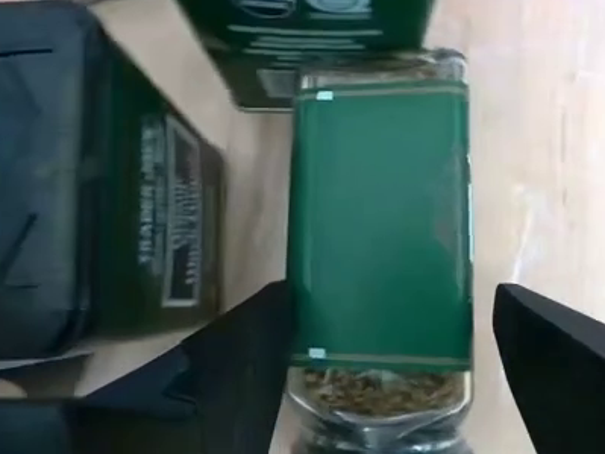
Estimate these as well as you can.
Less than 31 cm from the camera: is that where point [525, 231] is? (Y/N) Y.
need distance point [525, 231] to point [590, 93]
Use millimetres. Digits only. 49
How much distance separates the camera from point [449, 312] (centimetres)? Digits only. 10.2
